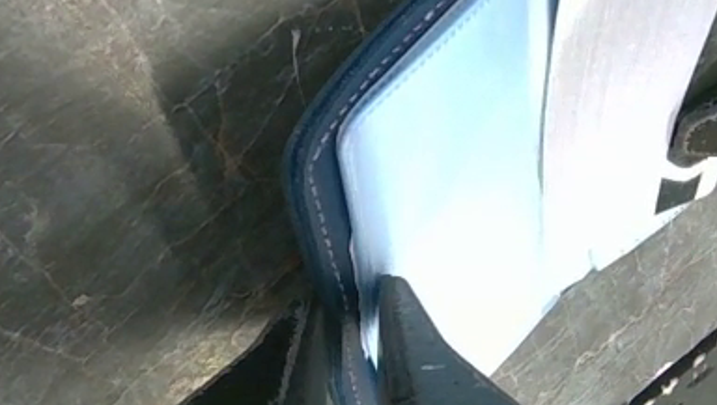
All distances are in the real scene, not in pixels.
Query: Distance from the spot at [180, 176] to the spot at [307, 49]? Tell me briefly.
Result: Around 0.029m.
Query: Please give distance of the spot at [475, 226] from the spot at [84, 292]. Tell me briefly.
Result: About 0.079m apart.
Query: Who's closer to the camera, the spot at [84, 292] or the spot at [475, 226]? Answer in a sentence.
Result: It looks like the spot at [84, 292] is nearer.
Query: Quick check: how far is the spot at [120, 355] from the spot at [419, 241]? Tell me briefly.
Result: 0.058m or so.
